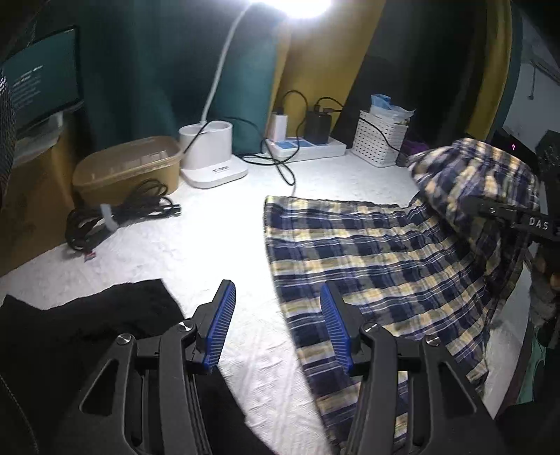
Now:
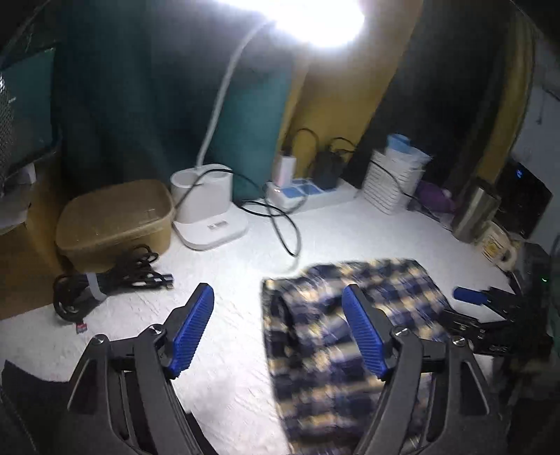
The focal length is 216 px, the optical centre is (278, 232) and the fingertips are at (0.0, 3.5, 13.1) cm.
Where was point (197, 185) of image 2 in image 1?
[202, 133]
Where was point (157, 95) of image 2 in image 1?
[167, 63]
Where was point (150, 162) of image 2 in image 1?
[160, 119]
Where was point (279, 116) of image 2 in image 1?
[270, 76]
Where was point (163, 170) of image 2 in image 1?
[172, 126]
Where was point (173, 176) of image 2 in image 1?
[181, 129]
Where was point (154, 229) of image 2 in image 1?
[165, 163]
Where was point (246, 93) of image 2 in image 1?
[242, 57]
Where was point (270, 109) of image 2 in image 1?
[263, 71]
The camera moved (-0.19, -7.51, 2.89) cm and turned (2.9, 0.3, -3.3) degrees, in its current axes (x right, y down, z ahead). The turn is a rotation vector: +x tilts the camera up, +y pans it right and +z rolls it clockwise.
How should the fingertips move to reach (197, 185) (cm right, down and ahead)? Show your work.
Match in image 1: (202, 133)
Lens distortion: too large to triangulate
Depth ≈ 25.2 cm
Right of the camera ≈ -10.1 cm
Down from the camera ≈ -5.9 cm
Offset = (right, down, depth) - fingertips = (-10.1, -5.9, 25.2) - (0.0, 3.5, 13.1) = (-10.1, -9.4, 12.1) cm
Between the fingers? no
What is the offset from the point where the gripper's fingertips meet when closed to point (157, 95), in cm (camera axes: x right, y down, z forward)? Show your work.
Match in image 1: (167, 63)
Lens distortion: too large to triangulate
Depth ≈ 18.1 cm
Right of the camera ≈ -13.9 cm
Down from the camera ≈ -15.7 cm
Offset = (right, down, depth) - fingertips = (-13.9, -15.7, 18.1) - (0.0, 3.5, 13.1) = (-13.9, -19.2, 5.0) cm
Between the fingers? no
